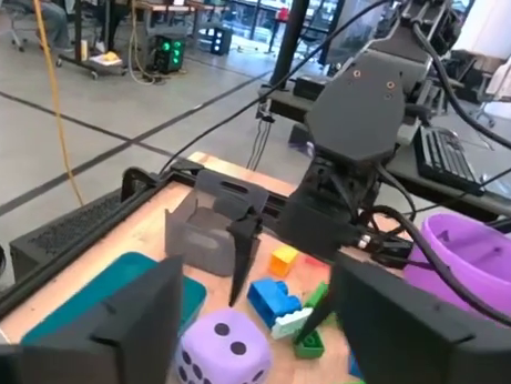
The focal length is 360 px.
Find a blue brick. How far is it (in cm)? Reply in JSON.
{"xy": [274, 304], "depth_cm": 49.4}
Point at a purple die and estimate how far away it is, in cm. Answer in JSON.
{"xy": [224, 355], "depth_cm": 36.0}
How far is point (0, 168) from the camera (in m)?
2.175
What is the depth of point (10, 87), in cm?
322.4
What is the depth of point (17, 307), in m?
0.446
